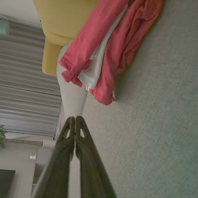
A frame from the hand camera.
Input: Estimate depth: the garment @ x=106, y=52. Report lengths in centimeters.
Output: Approx. 19.9 cm
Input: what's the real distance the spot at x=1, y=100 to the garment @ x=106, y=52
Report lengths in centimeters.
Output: Approx. 402.7 cm
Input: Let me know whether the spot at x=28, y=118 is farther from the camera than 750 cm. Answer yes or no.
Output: No
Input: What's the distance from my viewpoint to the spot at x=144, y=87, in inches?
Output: Approx. 7.1 in
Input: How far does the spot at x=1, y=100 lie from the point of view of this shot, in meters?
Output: Approx. 3.262 m
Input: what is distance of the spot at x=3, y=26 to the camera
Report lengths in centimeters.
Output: Approx. 242.4 cm
